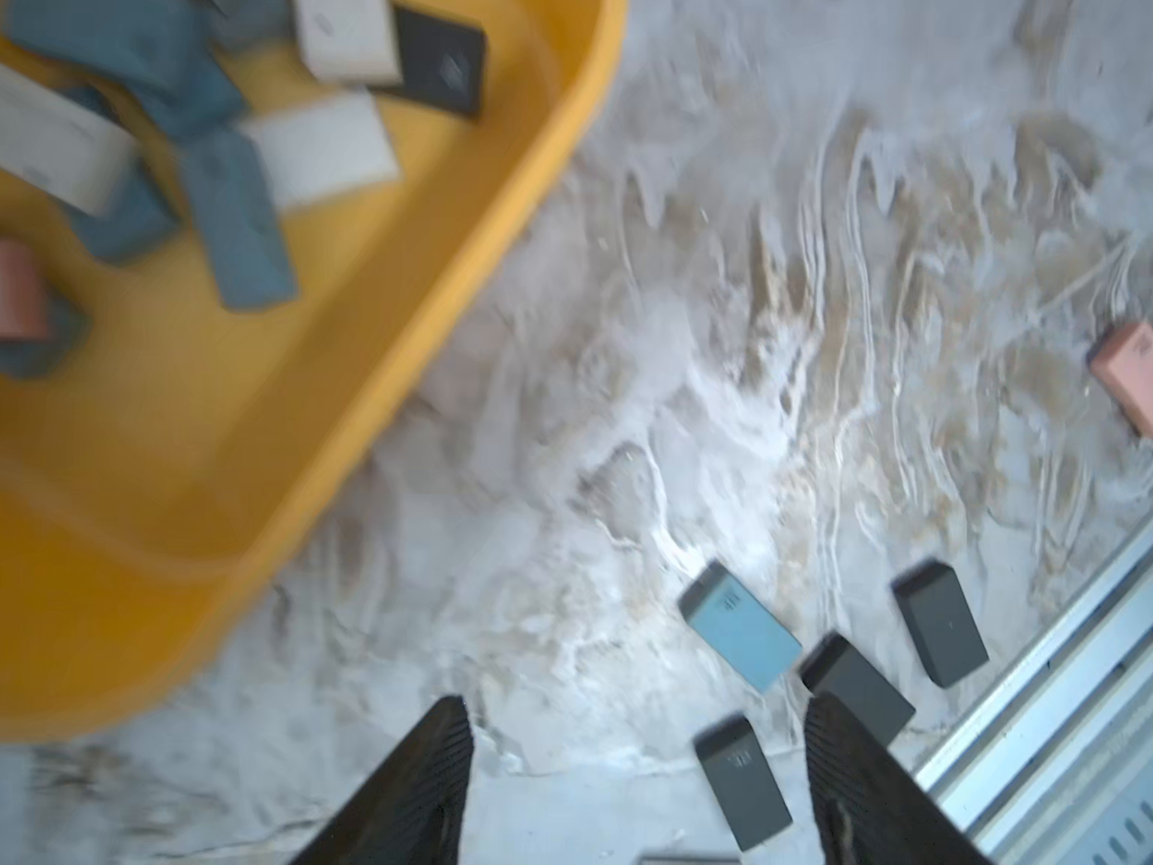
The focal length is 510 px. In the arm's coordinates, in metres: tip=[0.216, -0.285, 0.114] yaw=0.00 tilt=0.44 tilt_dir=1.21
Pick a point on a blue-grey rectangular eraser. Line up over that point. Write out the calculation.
Blue-grey rectangular eraser: at (84, 16)
Where the gripper would land: (595, 553)
Error right in the picture ≈ -0.141 m
Error up in the picture ≈ 0.155 m
Picture right, in the arm's axes = (cos(yaw), sin(yaw)) = (cos(0.00), sin(0.00)) = (1.000, 0.000)
Picture up, in the arm's axes = (-sin(yaw), cos(yaw)) = (0.000, 1.000)
Move = error right · picture right + error up · picture up = -0.141 · (1.000, 0.000) + 0.155 · (0.000, 1.000) = (-0.141, 0.155) m
New position = tip + move = (0.216, -0.285) + (-0.141, 0.155) = (0.075, -0.130) m
Length of the move = √((-0.141)² + 0.155²) = 0.210 m
Already lined up (within 0.02 m)? 0.210 ≥ 0.02, so no
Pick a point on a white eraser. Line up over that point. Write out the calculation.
White eraser: at (324, 144)
Where the gripper would land: (595, 553)
Error right in the picture ≈ -0.086 m
Error up in the picture ≈ 0.132 m
Picture right, in the arm's axes = (cos(yaw), sin(yaw)) = (cos(0.00), sin(0.00)) = (1.000, 0.000)
Picture up, in the arm's axes = (-sin(yaw), cos(yaw)) = (0.000, 1.000)
Move = error right · picture right + error up · picture up = -0.086 · (1.000, 0.000) + 0.132 · (0.000, 1.000) = (-0.086, 0.132) m
New position = tip + move = (0.216, -0.285) + (-0.086, 0.132) = (0.130, -0.153) m
Length of the move = √((-0.086)² + 0.132²) = 0.158 m
Already lined up (within 0.02 m)? 0.158 ≥ 0.02, so no
